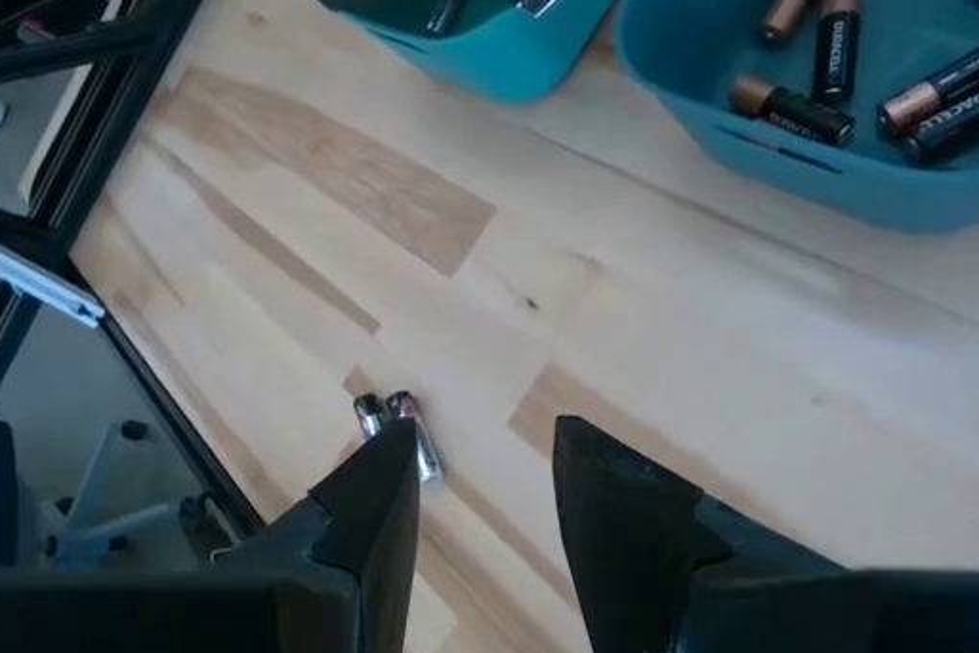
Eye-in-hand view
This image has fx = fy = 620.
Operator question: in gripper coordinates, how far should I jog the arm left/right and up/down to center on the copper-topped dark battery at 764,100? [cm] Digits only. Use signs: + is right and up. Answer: +13.0, +6.0
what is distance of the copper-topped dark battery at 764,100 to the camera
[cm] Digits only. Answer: 25.3
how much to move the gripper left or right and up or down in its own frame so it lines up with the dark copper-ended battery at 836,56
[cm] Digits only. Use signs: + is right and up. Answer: +15.3, +7.6
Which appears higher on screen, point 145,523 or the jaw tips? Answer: the jaw tips
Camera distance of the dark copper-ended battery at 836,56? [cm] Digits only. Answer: 24.1
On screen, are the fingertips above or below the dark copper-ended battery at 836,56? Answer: below
